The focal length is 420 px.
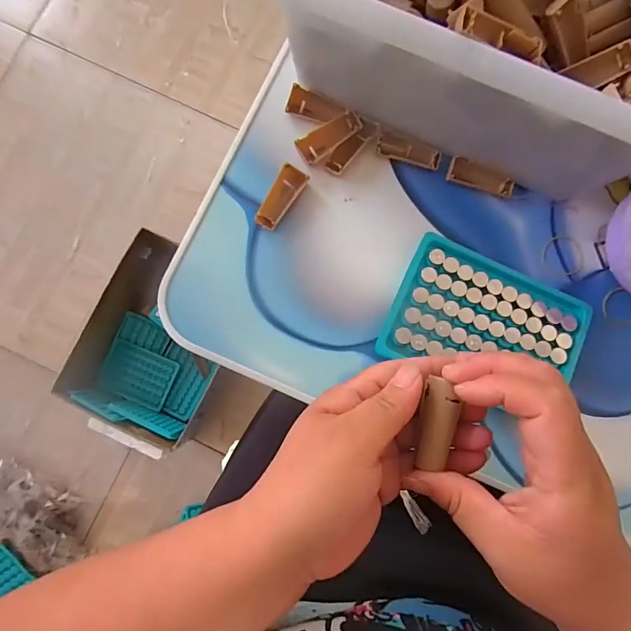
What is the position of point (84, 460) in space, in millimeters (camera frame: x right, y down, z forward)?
(-436, 274, 786)

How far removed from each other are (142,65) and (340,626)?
1.097 metres

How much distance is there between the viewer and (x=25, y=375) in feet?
2.628

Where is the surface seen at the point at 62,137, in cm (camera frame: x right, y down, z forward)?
(-54.3, -38.2, 89.5)

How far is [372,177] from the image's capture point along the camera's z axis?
32.4cm

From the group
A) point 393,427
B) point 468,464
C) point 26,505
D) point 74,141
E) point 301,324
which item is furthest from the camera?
point 74,141

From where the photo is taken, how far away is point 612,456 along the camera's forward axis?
12.16 inches

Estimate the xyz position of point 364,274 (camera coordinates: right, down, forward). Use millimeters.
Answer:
(37, -32, 318)

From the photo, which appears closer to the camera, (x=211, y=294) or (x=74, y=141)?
(x=211, y=294)

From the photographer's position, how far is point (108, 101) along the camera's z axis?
913 mm

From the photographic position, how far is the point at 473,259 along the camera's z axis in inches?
11.81

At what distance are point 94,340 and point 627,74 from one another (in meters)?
0.758

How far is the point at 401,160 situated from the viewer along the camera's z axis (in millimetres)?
322

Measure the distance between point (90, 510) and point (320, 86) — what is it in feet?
2.625

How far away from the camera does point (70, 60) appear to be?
36.78 inches

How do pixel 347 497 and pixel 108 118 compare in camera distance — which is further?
pixel 108 118

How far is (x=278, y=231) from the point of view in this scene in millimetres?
312

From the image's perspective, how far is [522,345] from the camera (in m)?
0.292

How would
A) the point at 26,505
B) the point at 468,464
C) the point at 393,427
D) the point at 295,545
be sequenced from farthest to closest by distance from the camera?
the point at 26,505
the point at 468,464
the point at 393,427
the point at 295,545

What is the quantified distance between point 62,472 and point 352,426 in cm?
79.5

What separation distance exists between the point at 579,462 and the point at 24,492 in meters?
0.836

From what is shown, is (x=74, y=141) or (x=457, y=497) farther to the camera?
(x=74, y=141)

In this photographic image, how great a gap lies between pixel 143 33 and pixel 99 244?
19.76 inches
